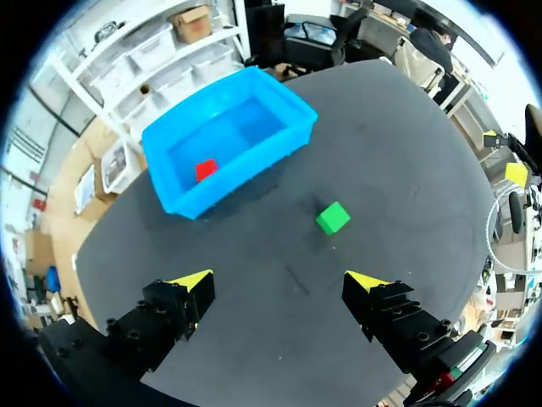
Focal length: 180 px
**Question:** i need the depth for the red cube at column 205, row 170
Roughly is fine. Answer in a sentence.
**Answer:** The red cube at column 205, row 170 sits about 233 millimetres away.

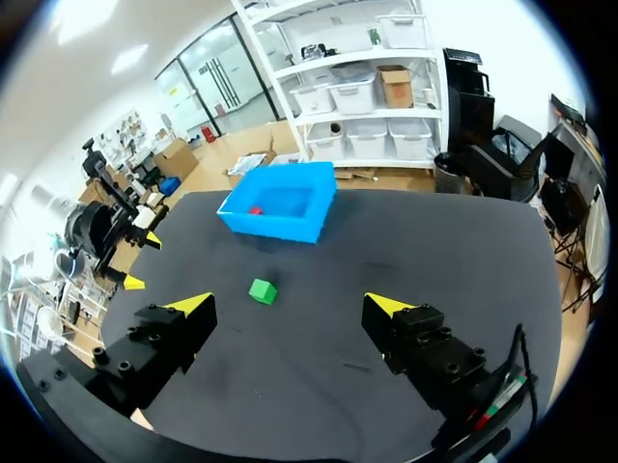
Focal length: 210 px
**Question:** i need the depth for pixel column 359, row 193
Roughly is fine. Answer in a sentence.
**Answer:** Pixel column 359, row 193 sits about 422 millimetres away.

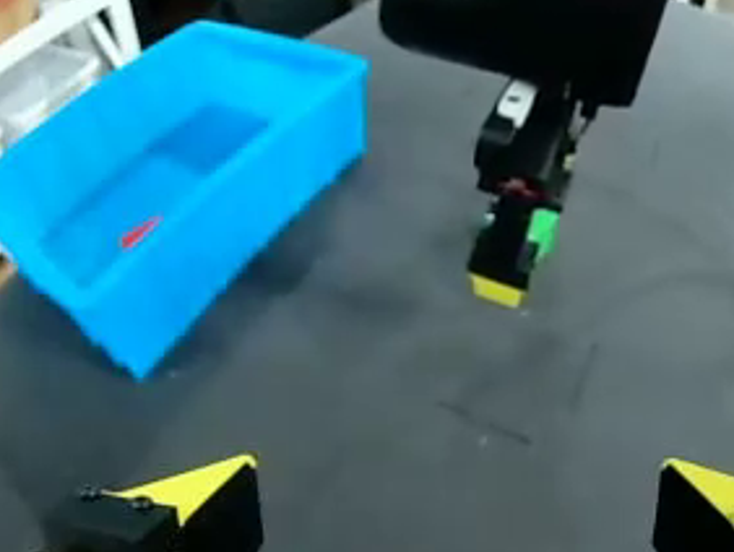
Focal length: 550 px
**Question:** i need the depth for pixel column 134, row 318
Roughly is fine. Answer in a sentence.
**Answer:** Pixel column 134, row 318 sits about 251 millimetres away.

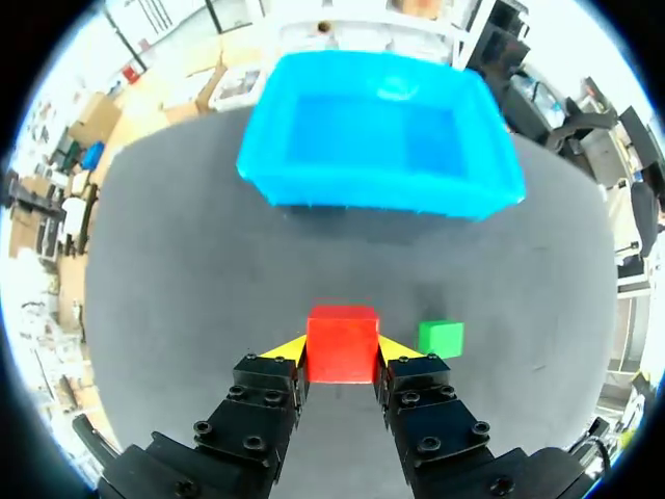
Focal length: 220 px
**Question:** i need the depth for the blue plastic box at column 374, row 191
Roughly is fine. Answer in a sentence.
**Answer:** The blue plastic box at column 374, row 191 sits about 166 millimetres away.

